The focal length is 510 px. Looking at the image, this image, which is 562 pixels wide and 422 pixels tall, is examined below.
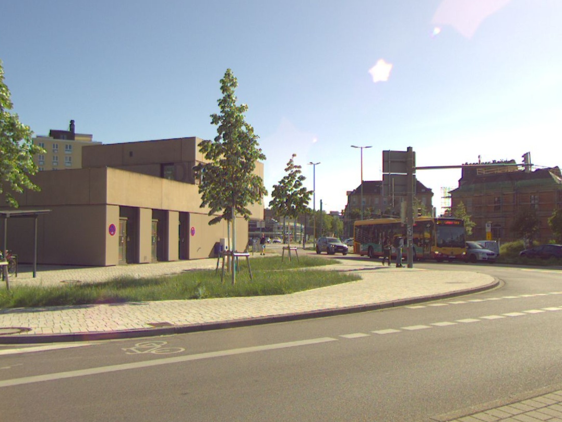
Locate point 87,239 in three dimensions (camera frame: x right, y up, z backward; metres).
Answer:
(-9.23, -1.32, -23.64)

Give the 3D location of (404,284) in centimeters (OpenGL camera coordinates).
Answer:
(344, -201, -1506)

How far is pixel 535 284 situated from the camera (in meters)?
16.2

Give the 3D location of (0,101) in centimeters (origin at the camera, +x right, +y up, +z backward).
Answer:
(-685, 259, -1187)

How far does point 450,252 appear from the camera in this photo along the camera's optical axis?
36.4m

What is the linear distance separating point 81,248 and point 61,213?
2.02 metres

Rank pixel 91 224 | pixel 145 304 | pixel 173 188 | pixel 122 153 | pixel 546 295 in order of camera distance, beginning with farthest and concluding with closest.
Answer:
pixel 122 153 > pixel 173 188 > pixel 91 224 > pixel 546 295 > pixel 145 304

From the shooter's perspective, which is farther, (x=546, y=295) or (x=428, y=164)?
(x=428, y=164)

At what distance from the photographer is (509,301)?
11.8m

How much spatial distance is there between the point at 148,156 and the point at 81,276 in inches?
613

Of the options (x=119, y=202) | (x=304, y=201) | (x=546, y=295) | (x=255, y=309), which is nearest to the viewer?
(x=255, y=309)

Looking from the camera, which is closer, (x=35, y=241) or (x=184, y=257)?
(x=35, y=241)

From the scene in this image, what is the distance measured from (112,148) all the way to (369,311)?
28.0 meters

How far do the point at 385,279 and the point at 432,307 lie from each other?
21.0 feet

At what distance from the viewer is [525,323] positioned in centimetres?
889

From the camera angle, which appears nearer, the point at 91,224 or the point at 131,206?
the point at 91,224

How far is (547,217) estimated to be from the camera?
79575 mm

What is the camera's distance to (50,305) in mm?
10307

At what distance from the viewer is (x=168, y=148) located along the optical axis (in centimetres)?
3280

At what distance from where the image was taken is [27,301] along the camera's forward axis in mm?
10998

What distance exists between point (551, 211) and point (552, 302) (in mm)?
74192

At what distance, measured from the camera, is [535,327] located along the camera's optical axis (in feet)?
27.9

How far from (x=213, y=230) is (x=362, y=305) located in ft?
82.0
